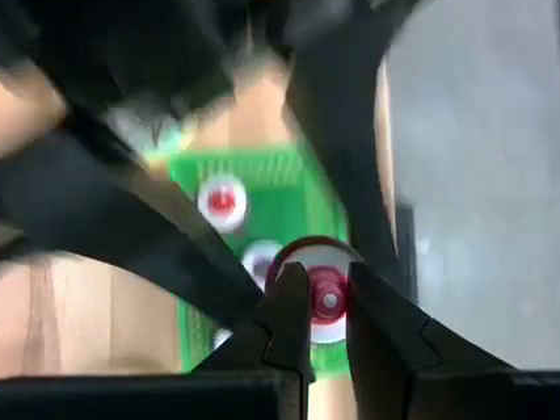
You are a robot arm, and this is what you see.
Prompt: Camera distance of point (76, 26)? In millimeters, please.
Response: about 77 millimeters

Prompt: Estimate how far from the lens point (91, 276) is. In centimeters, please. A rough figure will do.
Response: about 31 centimeters

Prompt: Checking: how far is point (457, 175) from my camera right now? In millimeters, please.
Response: about 1269 millimeters

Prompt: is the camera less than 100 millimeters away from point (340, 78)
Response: yes

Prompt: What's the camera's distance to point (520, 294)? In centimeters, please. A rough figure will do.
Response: about 126 centimeters

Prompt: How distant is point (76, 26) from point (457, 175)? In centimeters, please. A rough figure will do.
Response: about 132 centimeters

